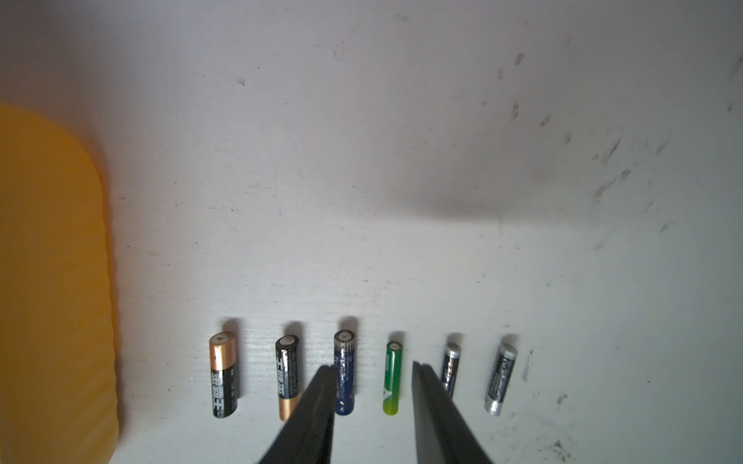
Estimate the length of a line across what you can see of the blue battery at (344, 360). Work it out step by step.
Actual size ≈ 5.1 cm
Edges: (344, 330), (344, 415)
Apparent size = 415 − 330 = 85 px
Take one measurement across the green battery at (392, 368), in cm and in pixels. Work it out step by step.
Actual size ≈ 4.6 cm
Edges: (389, 415), (395, 340)
Apparent size = √((395 − 389)² + (415 − 340)²) = 75 px
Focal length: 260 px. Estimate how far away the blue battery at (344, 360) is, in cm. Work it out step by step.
Distance = focal length × actual size / apparent size = 260 × 5.1 / 85 = 15.6 cm
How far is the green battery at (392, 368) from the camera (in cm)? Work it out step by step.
Distance = focal length × actual size / apparent size = 260 × 4.6 / 75 = 15.9 cm
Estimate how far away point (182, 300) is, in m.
0.163
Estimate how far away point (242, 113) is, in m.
0.145
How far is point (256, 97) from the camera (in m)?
0.143
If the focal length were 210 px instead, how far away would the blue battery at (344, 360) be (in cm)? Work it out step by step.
Distance = focal length × actual size / apparent size = 210 × 5.1 / 85 = 12.6 cm
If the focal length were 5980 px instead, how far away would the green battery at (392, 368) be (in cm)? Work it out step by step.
Distance = focal length × actual size / apparent size = 5980 × 4.6 / 75 = 366.8 cm
